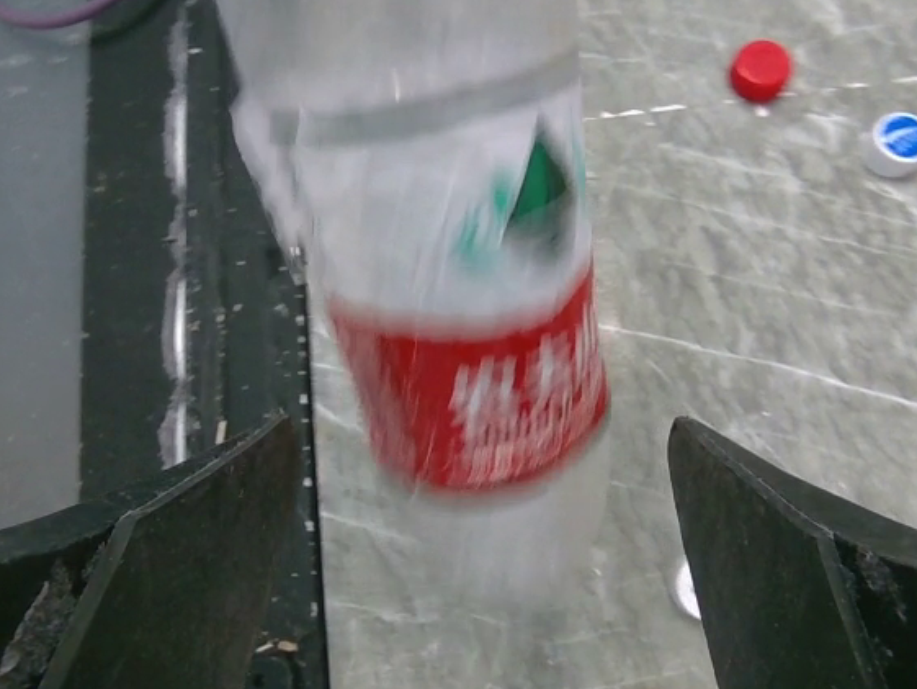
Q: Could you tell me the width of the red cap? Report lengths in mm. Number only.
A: 29
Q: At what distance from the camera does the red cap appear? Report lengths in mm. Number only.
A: 341
